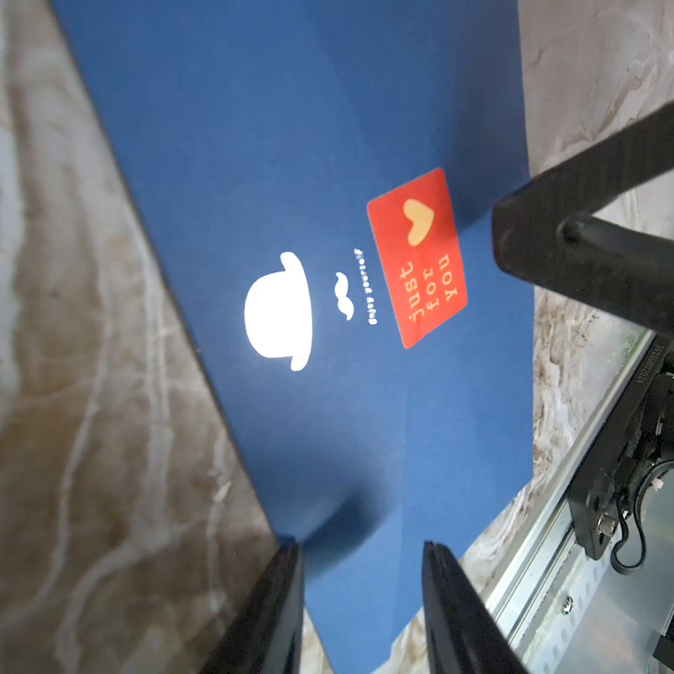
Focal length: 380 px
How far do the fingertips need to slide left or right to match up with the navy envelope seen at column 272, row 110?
1.7cm left.
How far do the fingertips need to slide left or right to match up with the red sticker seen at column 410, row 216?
1.2cm right.
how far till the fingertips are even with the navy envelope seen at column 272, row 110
About 2.0cm.
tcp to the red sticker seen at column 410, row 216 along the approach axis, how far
About 3.8cm.
